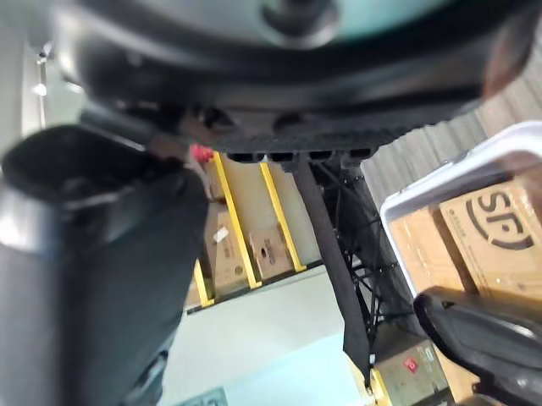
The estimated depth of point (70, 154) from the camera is 1.7 inches.
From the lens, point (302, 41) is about 1.7 inches away.
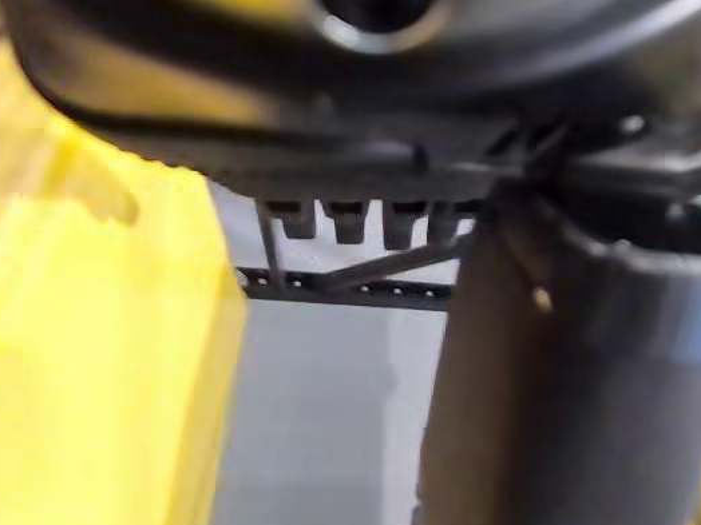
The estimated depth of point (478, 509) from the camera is 2.3 inches.
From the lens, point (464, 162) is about 2.1 inches away.
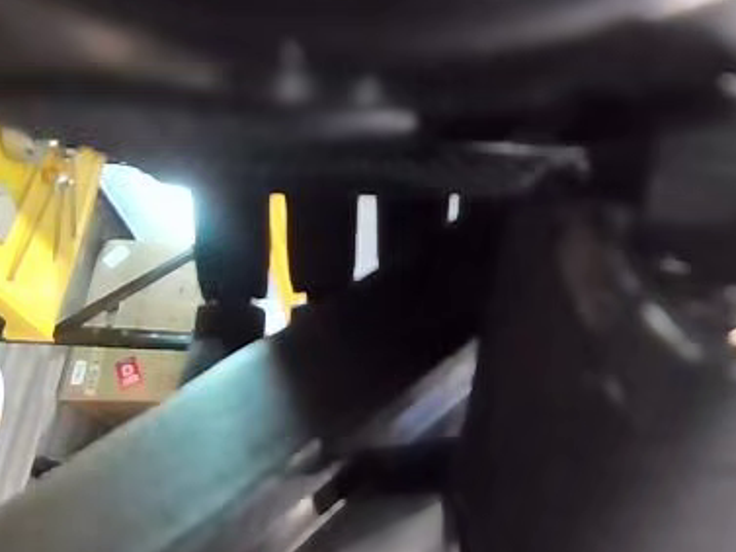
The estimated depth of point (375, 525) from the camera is 2.9 inches.
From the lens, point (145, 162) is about 2.5 inches away.
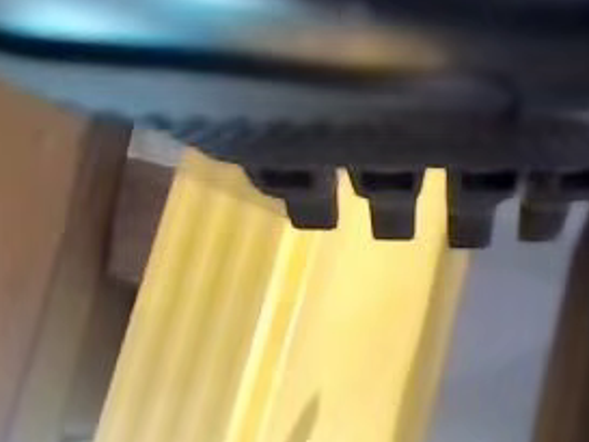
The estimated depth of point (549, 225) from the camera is 4.4 inches.
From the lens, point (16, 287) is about 18.3 inches away.
